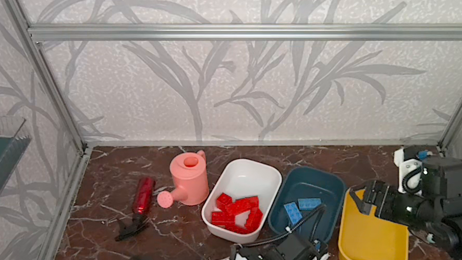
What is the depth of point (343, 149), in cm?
122.3
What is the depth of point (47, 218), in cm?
109.7
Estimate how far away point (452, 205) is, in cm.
58.7
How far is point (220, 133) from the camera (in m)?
1.247
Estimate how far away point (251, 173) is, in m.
1.096
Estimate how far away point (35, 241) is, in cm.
103.3
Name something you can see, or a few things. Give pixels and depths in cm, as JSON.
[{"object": "red square lego", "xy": [223, 201], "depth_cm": 103.9}, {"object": "pink watering can", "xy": [190, 171], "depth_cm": 101.3}, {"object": "red handled tool", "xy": [144, 189], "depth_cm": 106.1}]
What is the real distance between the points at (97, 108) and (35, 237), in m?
0.410
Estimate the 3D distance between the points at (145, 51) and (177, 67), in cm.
9.1
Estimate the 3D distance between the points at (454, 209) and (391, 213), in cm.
12.4
